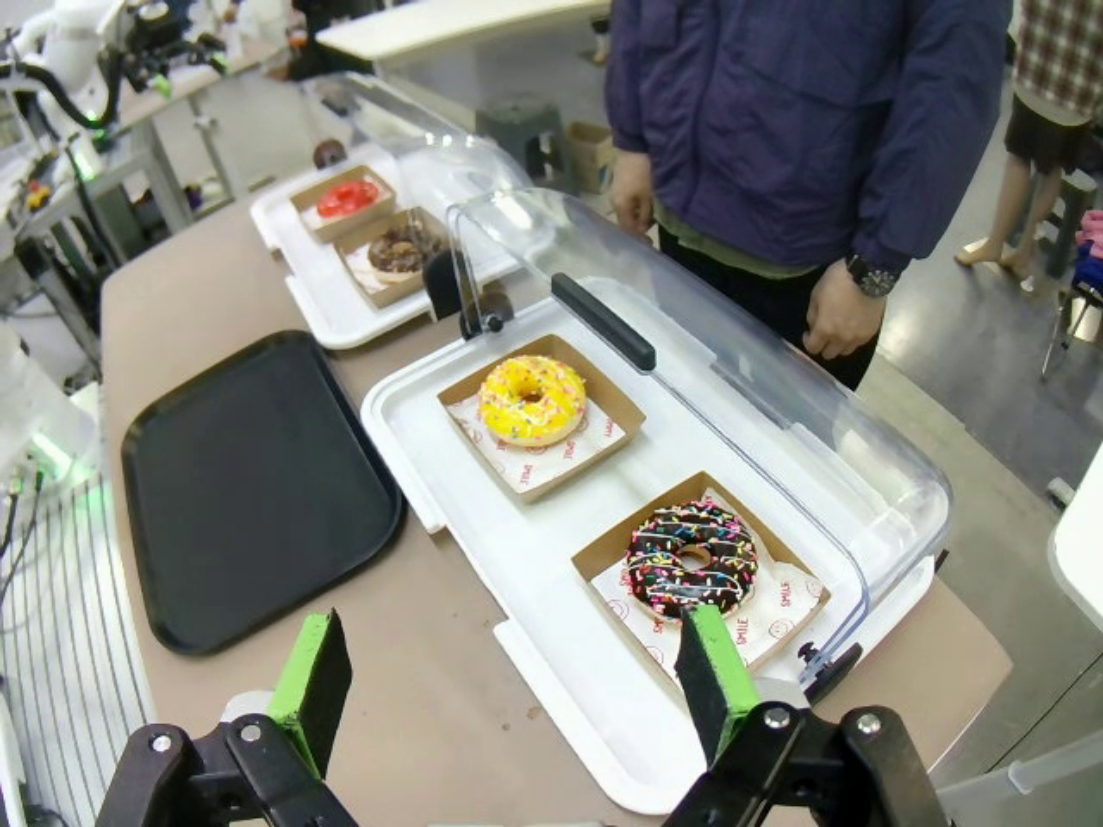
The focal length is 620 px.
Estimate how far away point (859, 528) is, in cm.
30.5
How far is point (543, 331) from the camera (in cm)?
62.9
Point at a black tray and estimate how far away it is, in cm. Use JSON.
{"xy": [262, 495], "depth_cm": 54.5}
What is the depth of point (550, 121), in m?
2.204
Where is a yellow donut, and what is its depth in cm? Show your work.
Location: (535, 395)
Opposite edges: (479, 400), (585, 400)
Span in the image = 585 - 479 = 106 px
Physical span ≈ 9.2 cm
Distance from the camera = focal length × physical span / span in the image = 620 × 9.2 / 106 = 53.8 cm
